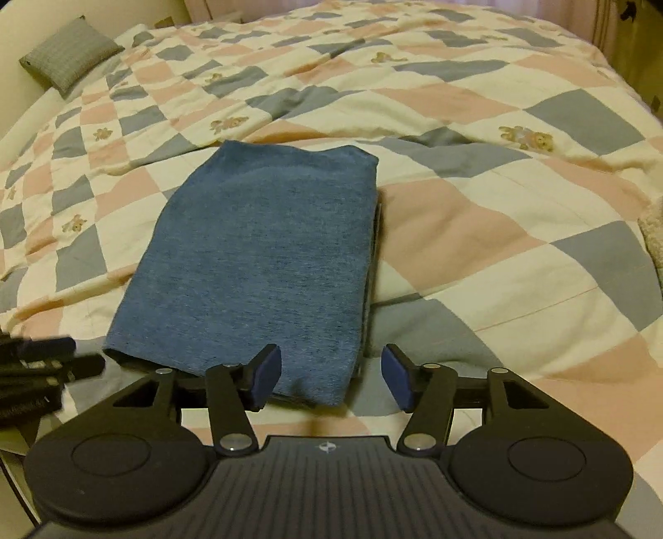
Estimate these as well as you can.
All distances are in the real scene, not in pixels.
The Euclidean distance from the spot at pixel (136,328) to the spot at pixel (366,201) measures 9 inches.
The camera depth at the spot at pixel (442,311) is 10 inches.
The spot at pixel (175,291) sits 10 inches from the camera.
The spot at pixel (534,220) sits 11 inches from the camera.
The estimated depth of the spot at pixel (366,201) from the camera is 10 inches.
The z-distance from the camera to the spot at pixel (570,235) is 10 inches.
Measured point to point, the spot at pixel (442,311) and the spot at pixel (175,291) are 9 inches apart.
